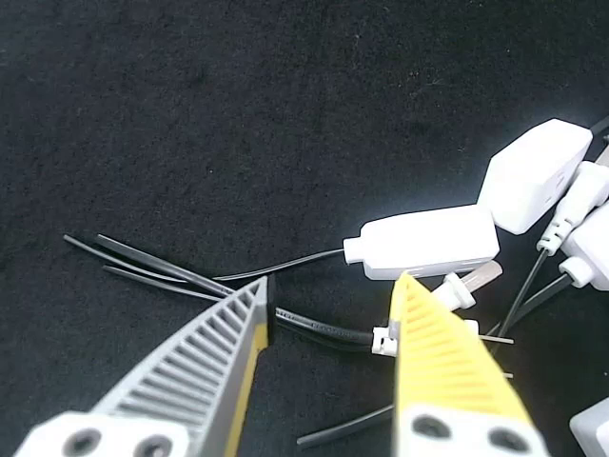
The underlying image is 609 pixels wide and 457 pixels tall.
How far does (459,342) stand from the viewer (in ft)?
0.349

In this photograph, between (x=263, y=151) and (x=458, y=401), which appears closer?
(x=458, y=401)

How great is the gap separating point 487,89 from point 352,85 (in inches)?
2.53

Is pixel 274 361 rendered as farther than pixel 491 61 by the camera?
No

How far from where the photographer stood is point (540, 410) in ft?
0.558

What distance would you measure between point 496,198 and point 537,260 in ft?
0.113

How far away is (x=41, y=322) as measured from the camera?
7.43 inches

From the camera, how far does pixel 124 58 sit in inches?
8.71

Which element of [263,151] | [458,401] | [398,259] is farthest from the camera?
[263,151]

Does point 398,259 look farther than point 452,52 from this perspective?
No

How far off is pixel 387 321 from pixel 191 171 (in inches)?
4.38

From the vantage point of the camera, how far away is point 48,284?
7.60 inches

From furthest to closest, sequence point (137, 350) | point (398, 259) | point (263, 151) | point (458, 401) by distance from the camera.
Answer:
point (263, 151), point (137, 350), point (398, 259), point (458, 401)

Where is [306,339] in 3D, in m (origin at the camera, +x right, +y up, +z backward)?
(0.005, -0.048, -0.181)

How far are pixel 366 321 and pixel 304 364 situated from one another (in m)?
0.031

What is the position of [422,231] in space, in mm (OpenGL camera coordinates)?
(48, -3, -163)

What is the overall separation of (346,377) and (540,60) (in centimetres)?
17.6

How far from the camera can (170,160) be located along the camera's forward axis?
8.10 inches

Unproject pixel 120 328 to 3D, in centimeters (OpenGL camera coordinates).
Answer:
(-7.5, -4.5, -18.6)

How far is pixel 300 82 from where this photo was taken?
213 mm

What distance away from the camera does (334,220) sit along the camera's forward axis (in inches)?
7.64

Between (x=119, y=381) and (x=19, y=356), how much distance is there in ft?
0.150

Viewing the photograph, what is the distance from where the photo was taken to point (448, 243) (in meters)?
0.162
